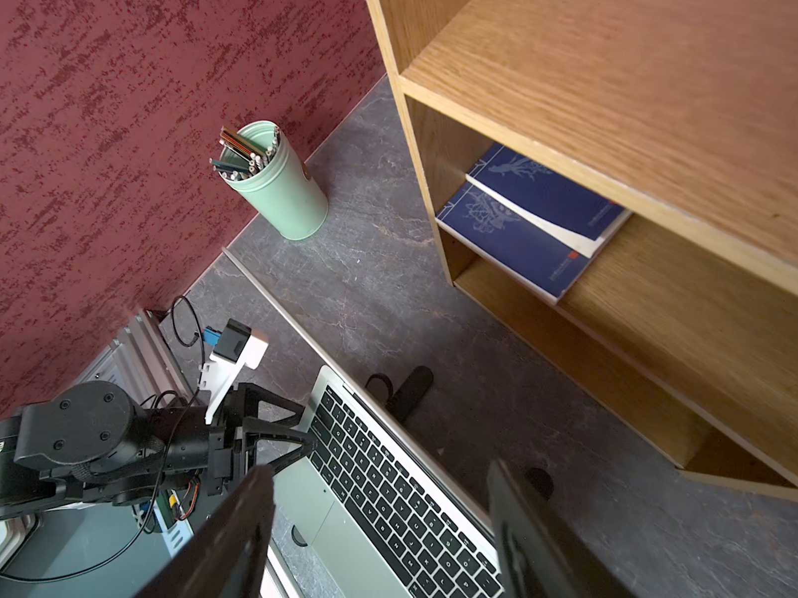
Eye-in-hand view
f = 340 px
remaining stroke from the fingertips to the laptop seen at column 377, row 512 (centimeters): 15.5
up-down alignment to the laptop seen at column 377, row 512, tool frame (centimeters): down: 25.8
